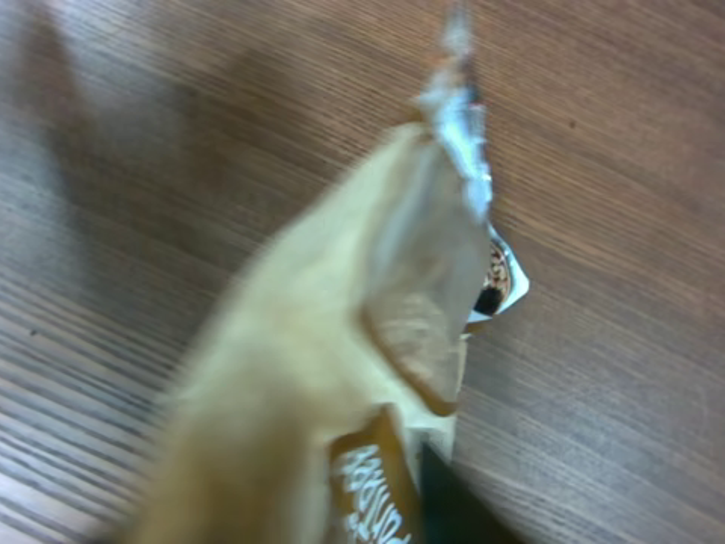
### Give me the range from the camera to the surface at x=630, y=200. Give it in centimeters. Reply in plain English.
The surface at x=630, y=200 sits 27.2 centimeters from the camera.

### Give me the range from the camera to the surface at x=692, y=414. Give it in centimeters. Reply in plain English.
The surface at x=692, y=414 sits 27.2 centimeters from the camera.

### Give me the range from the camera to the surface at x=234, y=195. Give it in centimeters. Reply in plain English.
The surface at x=234, y=195 sits 24.8 centimeters from the camera.

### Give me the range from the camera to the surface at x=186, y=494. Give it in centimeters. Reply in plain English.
The surface at x=186, y=494 sits 6.9 centimeters from the camera.

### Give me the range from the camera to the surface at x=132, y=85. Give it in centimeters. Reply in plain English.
The surface at x=132, y=85 sits 24.4 centimeters from the camera.

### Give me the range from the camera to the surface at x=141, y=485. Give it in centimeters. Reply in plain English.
The surface at x=141, y=485 sits 23.9 centimeters from the camera.

